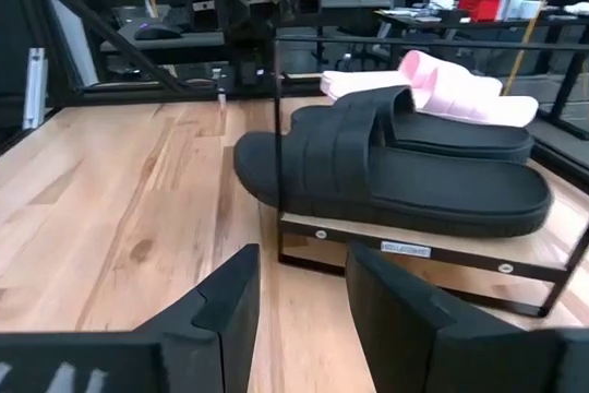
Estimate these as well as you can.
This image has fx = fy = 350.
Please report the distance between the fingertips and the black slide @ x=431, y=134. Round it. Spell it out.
Twelve inches.
